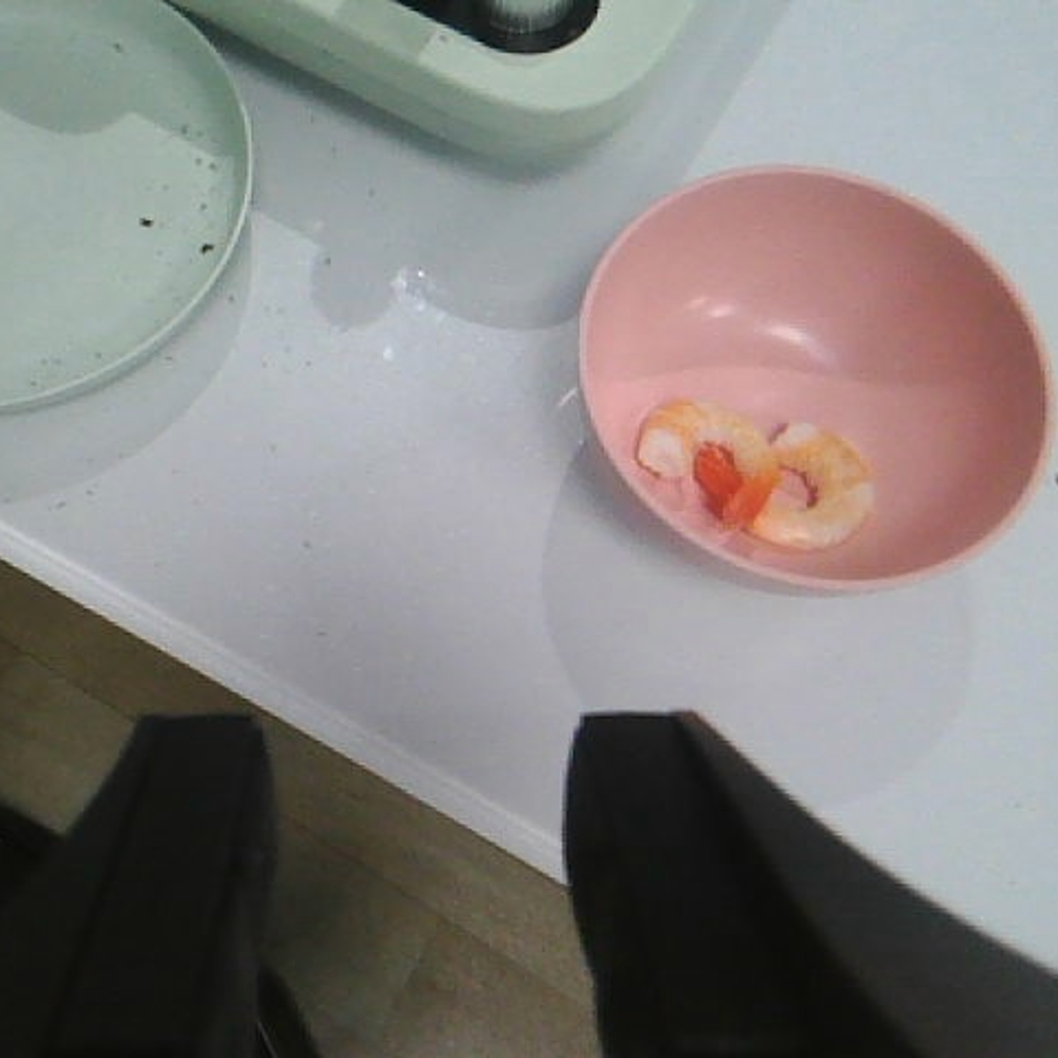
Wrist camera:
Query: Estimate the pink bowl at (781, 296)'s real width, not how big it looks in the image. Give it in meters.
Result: 0.13
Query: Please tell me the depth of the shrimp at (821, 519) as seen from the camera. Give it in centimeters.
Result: 34
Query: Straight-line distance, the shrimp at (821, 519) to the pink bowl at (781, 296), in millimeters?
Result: 76
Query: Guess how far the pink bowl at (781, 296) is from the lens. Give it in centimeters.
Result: 36
